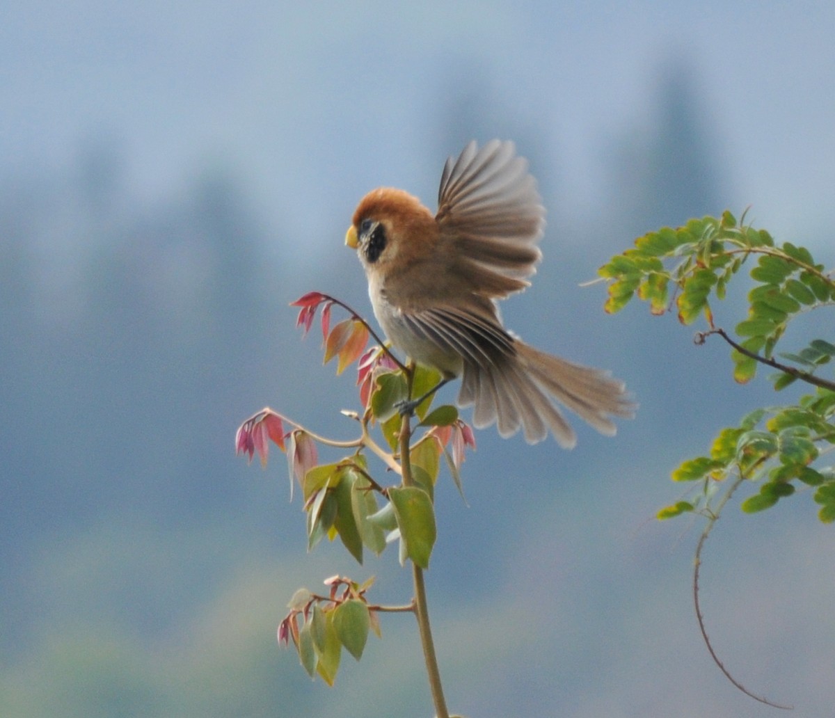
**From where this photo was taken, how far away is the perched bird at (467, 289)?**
73.0 cm

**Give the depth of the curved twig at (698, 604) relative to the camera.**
64.6 cm

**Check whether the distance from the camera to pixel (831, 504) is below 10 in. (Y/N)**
N

